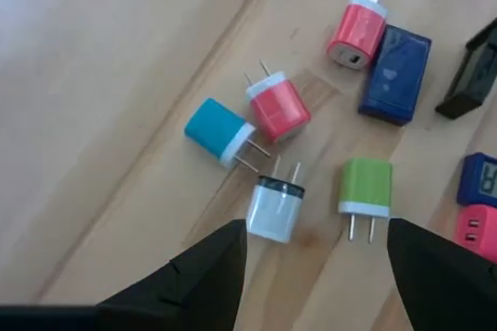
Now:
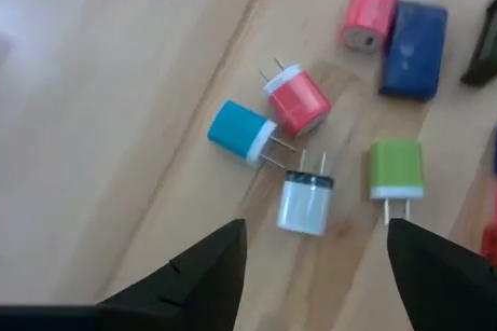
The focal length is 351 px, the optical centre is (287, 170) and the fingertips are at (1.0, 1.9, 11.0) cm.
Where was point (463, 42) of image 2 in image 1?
[441, 74]
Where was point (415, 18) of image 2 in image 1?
[401, 44]
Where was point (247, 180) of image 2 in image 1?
[218, 181]
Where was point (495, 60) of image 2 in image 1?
[469, 95]
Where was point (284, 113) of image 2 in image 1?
[263, 118]
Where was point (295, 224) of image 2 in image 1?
[262, 230]
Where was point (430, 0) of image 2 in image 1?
[415, 29]
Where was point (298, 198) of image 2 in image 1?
[267, 204]
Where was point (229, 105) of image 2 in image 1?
[209, 102]
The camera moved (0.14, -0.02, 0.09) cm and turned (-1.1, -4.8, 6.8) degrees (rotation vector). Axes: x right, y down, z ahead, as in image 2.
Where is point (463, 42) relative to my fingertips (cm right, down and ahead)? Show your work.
In image 1: (441, 74)
Lens distortion: small
Without the rotation = (441, 74) rotated by (1.1, 4.8, -6.8) degrees = (465, 42)
Disparity in x = 465 - 463 = 2 px, too small to triangulate
Depth ≈ 23.5 cm
Right of the camera ≈ 11.9 cm
Down from the camera ≈ -8.7 cm
Offset = (right, down, depth) - fingertips = (11.9, -8.7, 23.5) - (1.0, 1.9, 11.0) = (10.9, -10.6, 12.5) cm
Is that point where the fingertips would close? no
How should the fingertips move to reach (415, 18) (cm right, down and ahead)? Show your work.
In image 1: (401, 44)
Lens distortion: small
Without the rotation = (401, 44) rotated by (1.1, 4.8, -6.8) degrees = (418, 18)
Disparity in x = 418 - 415 = 3 px, too small to triangulate
Depth ≈ 21.9 cm
Right of the camera ≈ 8.1 cm
Down from the camera ≈ -9.6 cm
Offset = (right, down, depth) - fingertips = (8.1, -9.6, 21.9) - (1.0, 1.9, 11.0) = (7.1, -11.5, 10.9) cm
Is that point where the fingertips would close? no
